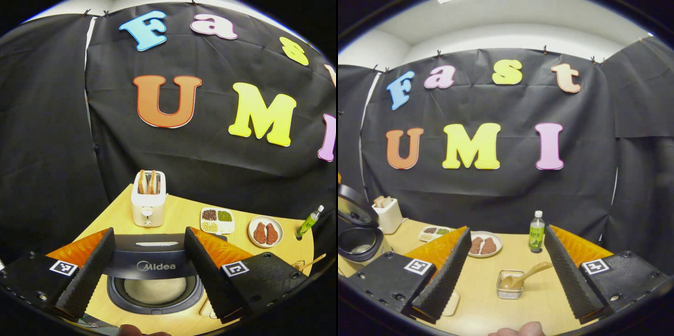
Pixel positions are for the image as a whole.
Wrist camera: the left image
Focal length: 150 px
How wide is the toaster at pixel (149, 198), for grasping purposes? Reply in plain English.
Measured across, the toaster at pixel (149, 198) comes to 118 mm.
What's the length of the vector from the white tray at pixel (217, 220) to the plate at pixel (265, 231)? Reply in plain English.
Measured in 3D, the distance from the white tray at pixel (217, 220) to the plate at pixel (265, 231) is 247 mm.
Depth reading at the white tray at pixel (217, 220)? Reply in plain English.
The white tray at pixel (217, 220) is at a depth of 560 mm.
